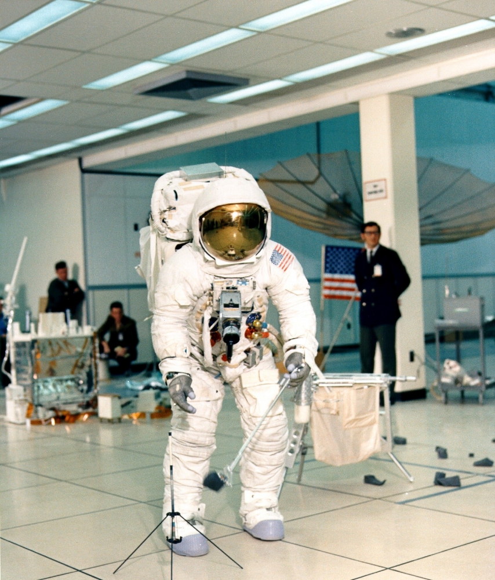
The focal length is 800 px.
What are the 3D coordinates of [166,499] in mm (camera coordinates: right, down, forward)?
(-357, 916, 3514)

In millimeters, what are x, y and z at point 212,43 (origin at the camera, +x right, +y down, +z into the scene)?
(-279, -1958, 6383)

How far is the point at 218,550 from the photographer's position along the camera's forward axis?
11.1 feet

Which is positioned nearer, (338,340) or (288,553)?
(288,553)

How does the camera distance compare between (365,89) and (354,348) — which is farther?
(354,348)

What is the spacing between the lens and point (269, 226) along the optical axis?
11.4 feet

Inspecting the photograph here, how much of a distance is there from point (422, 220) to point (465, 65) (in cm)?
259

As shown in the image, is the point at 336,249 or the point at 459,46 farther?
the point at 336,249

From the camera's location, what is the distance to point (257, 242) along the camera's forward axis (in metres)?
3.37

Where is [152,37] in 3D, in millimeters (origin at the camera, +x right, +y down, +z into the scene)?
(-723, -1910, 6082)

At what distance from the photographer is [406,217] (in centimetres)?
776

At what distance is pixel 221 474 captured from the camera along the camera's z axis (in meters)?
3.22

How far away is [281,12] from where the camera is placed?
564cm

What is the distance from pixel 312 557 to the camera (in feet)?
10.6

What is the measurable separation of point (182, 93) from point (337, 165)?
2.19 metres

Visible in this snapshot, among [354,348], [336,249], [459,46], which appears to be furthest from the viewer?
[354,348]

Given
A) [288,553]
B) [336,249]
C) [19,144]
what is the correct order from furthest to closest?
[19,144] → [336,249] → [288,553]

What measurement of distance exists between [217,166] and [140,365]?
24.9 ft

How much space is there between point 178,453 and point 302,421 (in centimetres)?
56

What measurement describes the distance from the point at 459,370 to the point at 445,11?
3.27m

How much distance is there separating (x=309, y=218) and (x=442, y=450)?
4.59 meters

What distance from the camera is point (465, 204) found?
9086 mm

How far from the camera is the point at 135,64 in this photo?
6.79 metres
